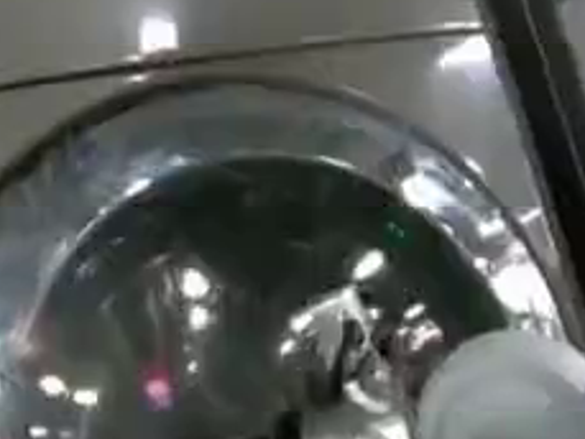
[request] Work out how far the door at pixel (205, 353) is from the camera's viewpoint. In cm, please. No need to be exact.
[reply] 65
[request] Work out how far the spot at pixel (443, 251) is from the camera's viewpoint. In cm, please. No need to be exact.
[reply] 72
[request] Work out how far the spot at pixel (581, 373) is from the camera's viewpoint. In cm, please. No need to be exact.
[reply] 39
[request] Work out how far the spot at pixel (228, 21) is from the camera's viewpoint. In cm, please. No need to be exact.
[reply] 69
[request] Work out how far the spot at pixel (397, 82) is from the camera's viewpoint. In cm, please. No need to be exact.
[reply] 74
[request] Work out how far the spot at pixel (443, 80) is from the camera's viewpoint. In cm, please. No need to be exact.
[reply] 77
[request] Give me the range from the camera to the spot at pixel (62, 72). In cm, please. No need to be exact.
[reply] 63
[request] How far is the spot at pixel (31, 141) from me, looking through this camera? In cm, please. No need to be exact.
[reply] 61
